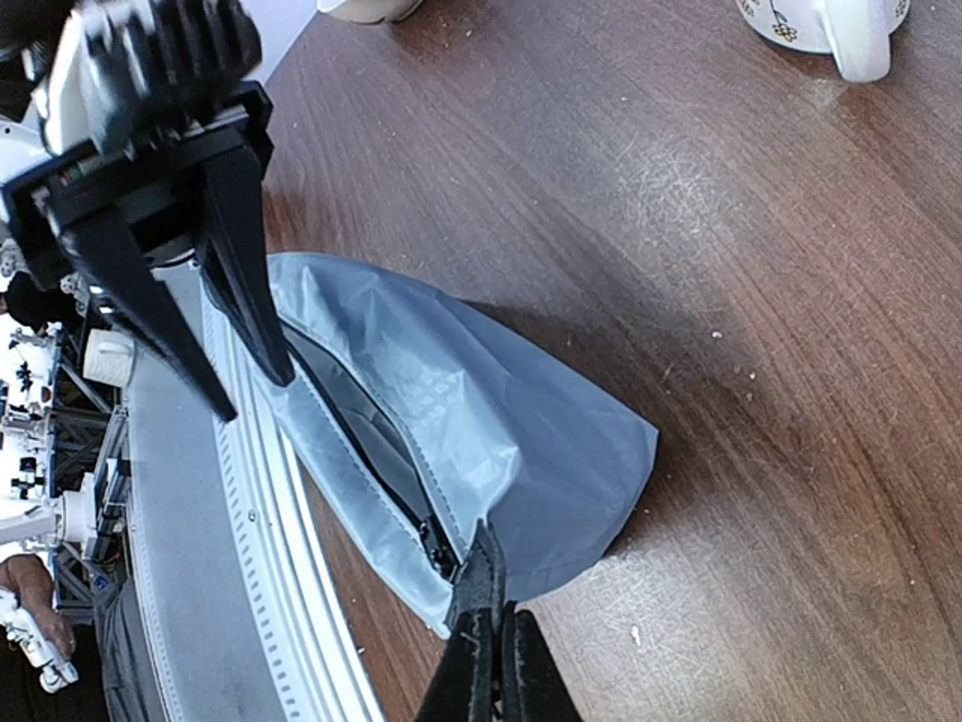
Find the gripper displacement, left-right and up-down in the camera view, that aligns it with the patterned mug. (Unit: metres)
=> Right 0.121m and up 0.142m.
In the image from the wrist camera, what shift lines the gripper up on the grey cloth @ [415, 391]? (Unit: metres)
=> Left 0.025m and up 0.013m.
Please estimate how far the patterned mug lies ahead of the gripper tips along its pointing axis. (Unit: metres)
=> About 0.092m.
